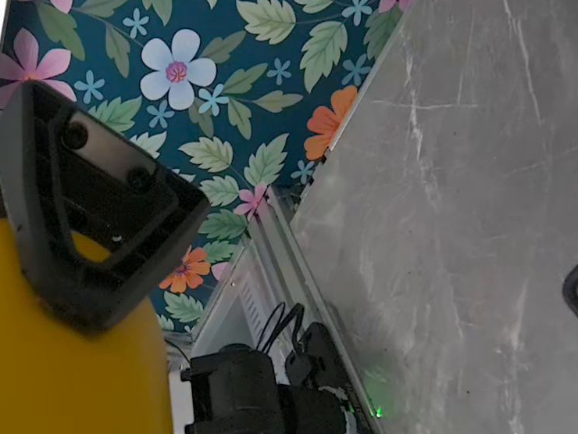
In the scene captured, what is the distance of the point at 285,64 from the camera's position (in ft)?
2.11

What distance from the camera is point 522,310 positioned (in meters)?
0.40

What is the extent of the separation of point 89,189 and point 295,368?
1.469ft

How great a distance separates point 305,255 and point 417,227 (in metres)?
0.16

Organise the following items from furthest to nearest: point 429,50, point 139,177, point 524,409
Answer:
point 429,50 → point 524,409 → point 139,177

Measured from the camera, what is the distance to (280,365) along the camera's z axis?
0.60 metres

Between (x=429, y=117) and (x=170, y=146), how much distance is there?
0.30 m

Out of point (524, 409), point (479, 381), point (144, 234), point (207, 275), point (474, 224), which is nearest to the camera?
point (144, 234)

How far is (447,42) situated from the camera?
0.51 metres

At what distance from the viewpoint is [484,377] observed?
405 mm

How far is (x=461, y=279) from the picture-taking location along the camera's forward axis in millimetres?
442

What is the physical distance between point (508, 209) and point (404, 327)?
119 millimetres

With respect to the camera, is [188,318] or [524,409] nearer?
[524,409]

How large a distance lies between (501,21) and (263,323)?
0.38 meters

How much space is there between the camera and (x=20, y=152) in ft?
0.38

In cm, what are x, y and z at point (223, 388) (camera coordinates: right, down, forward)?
(-5.4, 13.1, 42.2)

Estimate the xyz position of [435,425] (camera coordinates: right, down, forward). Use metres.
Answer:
(0.104, 0.148, 0.427)

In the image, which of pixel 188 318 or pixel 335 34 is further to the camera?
pixel 188 318

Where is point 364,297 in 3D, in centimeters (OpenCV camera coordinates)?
(6.5, 7.2, 52.5)

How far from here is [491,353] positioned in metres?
0.41

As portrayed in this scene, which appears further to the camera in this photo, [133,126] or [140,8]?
[133,126]

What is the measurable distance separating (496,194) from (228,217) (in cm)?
38.3

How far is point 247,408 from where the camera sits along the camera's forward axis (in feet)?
1.36
